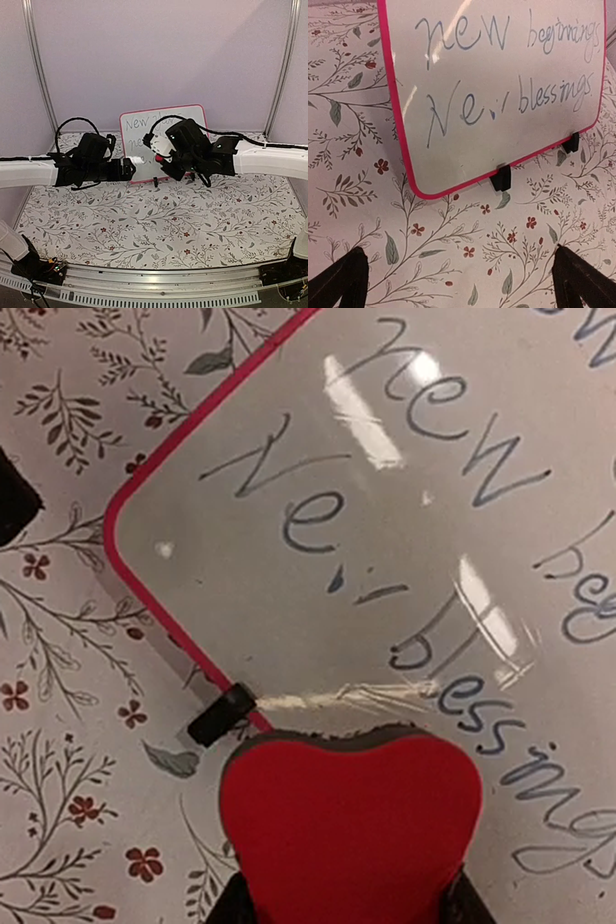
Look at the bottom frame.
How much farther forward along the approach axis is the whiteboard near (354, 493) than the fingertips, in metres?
About 0.181 m along the axis.
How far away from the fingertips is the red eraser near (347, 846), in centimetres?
The fingertips are 1.9 cm from the red eraser near (347, 846).
